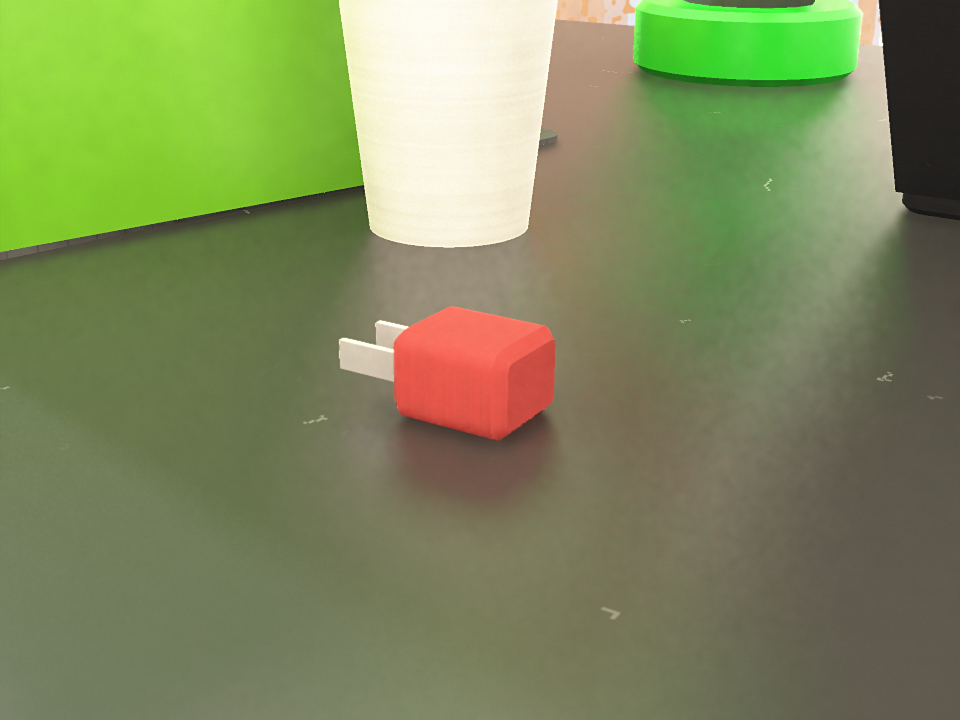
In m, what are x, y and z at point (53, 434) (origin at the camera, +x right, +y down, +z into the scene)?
(-0.083, 0.015, 0.255)

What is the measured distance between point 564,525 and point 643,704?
5.0 cm

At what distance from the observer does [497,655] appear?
18.6 centimetres

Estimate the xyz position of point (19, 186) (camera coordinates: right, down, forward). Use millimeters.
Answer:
(-127, -48, 360)

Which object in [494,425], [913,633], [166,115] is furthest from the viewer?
[166,115]

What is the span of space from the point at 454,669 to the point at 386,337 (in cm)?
10.9

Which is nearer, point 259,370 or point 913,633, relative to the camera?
point 913,633

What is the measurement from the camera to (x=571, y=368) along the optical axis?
0.289 m

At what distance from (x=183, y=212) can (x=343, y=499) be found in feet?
0.627

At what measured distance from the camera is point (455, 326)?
258mm

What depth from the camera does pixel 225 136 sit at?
0.397 metres

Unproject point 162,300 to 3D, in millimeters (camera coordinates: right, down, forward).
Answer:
(-80, -15, 330)

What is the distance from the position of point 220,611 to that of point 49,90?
8.35 inches

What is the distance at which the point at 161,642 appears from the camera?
0.188 metres

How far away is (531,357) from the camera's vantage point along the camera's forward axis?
0.253 m

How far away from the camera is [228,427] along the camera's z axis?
0.258 meters

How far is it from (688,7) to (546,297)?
14.06 inches

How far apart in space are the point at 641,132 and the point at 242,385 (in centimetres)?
29.5

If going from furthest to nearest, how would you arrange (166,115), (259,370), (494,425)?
1. (166,115)
2. (259,370)
3. (494,425)

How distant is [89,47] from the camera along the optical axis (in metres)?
0.362

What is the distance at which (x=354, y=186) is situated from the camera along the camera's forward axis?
43.4cm

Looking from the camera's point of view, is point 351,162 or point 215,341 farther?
point 351,162
